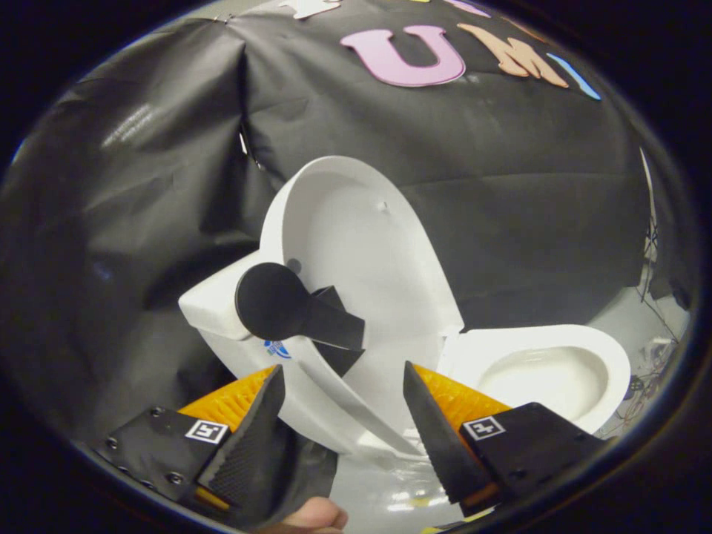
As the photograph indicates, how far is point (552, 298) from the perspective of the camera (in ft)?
1.951

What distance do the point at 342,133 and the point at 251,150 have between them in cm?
25.8

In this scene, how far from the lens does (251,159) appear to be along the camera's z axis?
532 mm

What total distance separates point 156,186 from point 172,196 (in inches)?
1.62

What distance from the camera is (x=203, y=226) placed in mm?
372

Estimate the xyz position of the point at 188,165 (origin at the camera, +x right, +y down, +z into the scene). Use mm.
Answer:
(-321, -233, 349)

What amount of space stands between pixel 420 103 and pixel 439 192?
0.276m

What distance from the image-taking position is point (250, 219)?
1.637 ft

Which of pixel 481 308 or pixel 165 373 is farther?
pixel 481 308

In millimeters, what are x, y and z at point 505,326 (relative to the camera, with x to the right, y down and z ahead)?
(499, 221, 676)

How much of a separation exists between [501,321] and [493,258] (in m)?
0.259

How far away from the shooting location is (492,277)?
617 millimetres

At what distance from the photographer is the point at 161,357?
26.9 cm

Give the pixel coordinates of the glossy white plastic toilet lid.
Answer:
[365,245]

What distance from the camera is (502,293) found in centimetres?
62.9

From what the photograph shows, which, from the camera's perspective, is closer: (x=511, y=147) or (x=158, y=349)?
(x=158, y=349)

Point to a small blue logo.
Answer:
(276, 348)

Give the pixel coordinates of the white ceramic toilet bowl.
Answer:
(550, 371)

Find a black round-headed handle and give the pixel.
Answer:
(283,304)

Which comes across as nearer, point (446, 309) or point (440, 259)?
point (446, 309)

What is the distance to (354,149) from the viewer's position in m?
0.543
